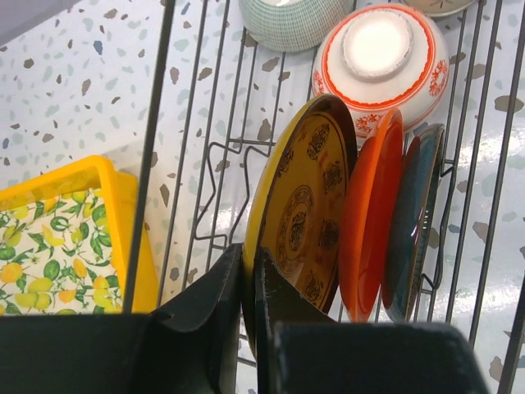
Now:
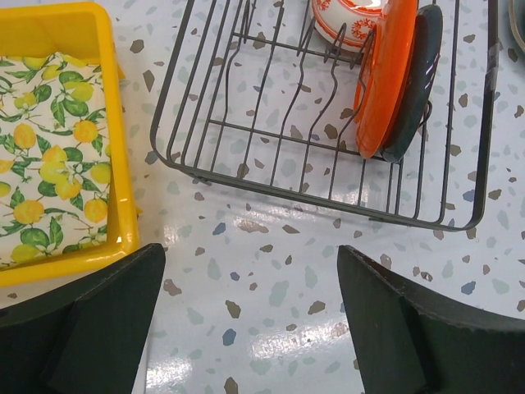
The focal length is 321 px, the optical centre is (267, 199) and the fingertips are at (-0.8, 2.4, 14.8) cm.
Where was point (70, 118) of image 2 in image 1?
[106, 250]
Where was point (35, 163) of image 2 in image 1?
[89, 291]
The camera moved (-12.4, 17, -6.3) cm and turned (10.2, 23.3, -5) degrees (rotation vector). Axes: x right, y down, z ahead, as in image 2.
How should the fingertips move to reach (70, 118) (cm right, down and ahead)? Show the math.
Same point in image 1: (106, 250)
Lens distortion: small
Without the rotation = (106, 250) rotated by (-10.2, -23.3, 5) degrees = (-143, 317)
Disparity in x = -143 - 70 = -213 px
Pixels from centre = -143 - 267 = -410 px
Depth = (focal length * move right - pixels from centre * move ahead) / disparity = (321 * (-12.4) - (-410) * (-6.3)) / (-213) = (-3980.4 - 2583) / (-213) = -6563.4 / (-213) = 30.8 cm
Right of the camera ~ -19.2 cm
Down from the camera ~ -7.9 cm
From the fingertips = (right, down, depth) - fingertips = (-19.2, -7.9, 30.8) - (-0.8, 2.4, 14.8) = (-18.4, -10.3, 16.0) cm
Between the fingers? no
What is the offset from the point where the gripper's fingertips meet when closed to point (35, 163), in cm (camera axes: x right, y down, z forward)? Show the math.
Same point in image 1: (89, 291)
Lens distortion: small
Without the rotation = (89, 291) rotated by (-10.2, -23.3, 5) degrees = (-199, 386)
Disparity in x = -199 - 35 = -234 px
Pixels from centre = -199 - 267 = -466 px
Depth = (focal length * move right - pixels from centre * move ahead) / disparity = (321 * (-12.4) - (-466) * (-6.3)) / (-234) = (-3980.4 - 2935.8) / (-234) = -6916.2 / (-234) = 29.6 cm
Right of the camera ~ -21.7 cm
Down from the camera ~ -3.4 cm
From the fingertips = (right, down, depth) - fingertips = (-21.7, -3.4, 29.6) - (-0.8, 2.4, 14.8) = (-20.9, -5.8, 14.8) cm
Between the fingers? no
